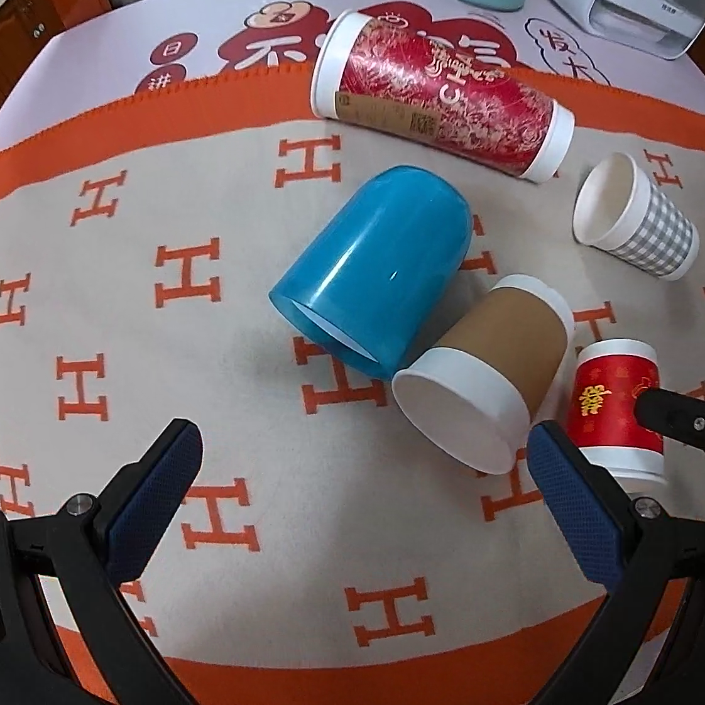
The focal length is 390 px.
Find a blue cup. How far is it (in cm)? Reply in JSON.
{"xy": [360, 292], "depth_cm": 16.4}
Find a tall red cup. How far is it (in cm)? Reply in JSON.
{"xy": [381, 76], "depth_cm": 20.2}
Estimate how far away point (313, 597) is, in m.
0.171
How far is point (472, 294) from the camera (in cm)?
22.8
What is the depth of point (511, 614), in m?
0.168
